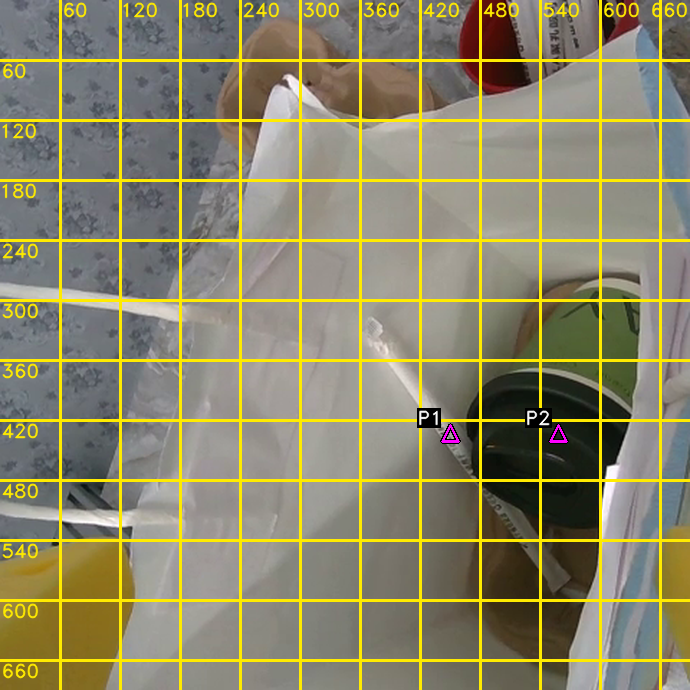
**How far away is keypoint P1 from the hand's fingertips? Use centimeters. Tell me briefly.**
Approximately 17.9 centimeters.

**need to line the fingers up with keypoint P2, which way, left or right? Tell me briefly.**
Easy: right.

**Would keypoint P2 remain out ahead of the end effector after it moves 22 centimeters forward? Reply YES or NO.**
NO

